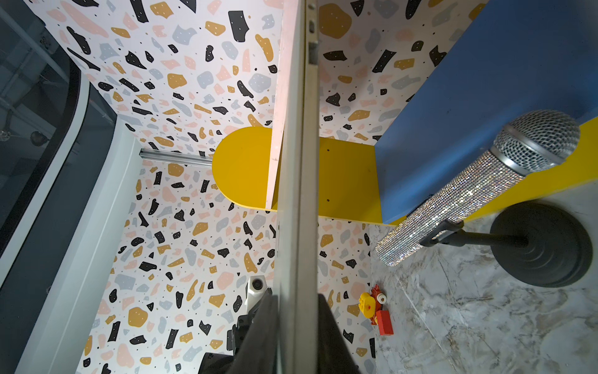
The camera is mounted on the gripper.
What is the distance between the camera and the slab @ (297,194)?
Estimated at 0.073m.

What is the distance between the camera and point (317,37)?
Estimated at 0.091m.

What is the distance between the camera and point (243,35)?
Estimated at 0.432m.

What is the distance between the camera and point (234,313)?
Estimated at 0.742m.

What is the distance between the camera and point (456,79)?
Estimated at 0.317m.

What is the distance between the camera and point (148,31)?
Estimated at 0.446m.

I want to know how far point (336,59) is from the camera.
Somewhere near 0.458m.

